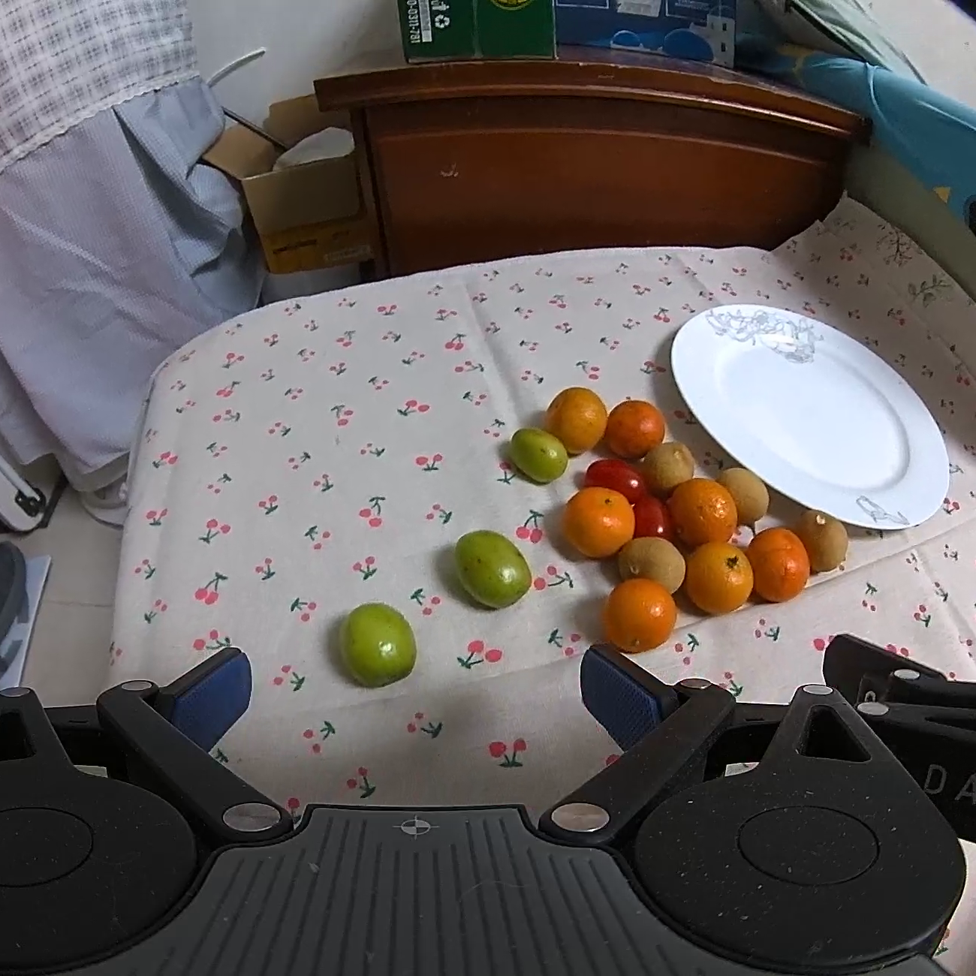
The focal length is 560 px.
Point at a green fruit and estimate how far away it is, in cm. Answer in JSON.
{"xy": [492, 570], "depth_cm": 22.6}
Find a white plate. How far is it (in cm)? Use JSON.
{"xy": [805, 408], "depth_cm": 28.9}
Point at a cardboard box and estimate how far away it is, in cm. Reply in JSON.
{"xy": [305, 212], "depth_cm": 54.4}
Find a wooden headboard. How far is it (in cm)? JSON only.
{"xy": [480, 161], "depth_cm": 39.3}
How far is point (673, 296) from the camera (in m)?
0.377
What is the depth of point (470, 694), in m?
0.214
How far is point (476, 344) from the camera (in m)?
0.355
